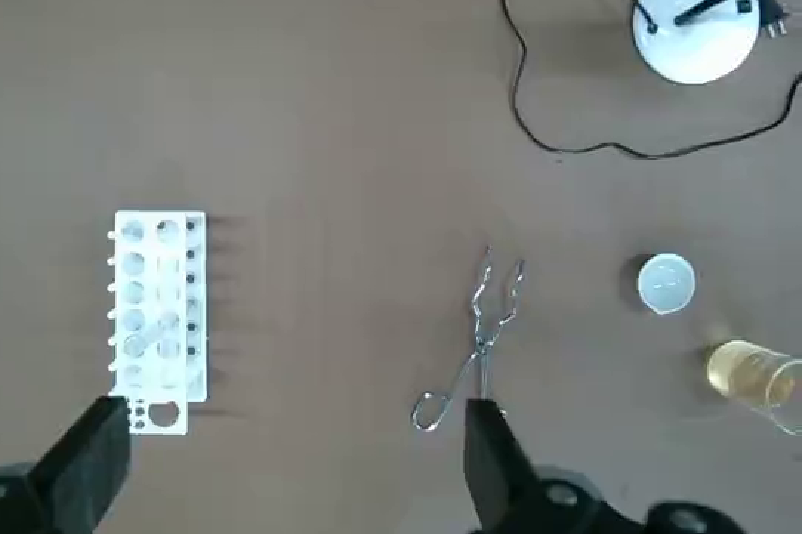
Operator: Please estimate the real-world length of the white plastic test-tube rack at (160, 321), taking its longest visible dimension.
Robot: ~223mm
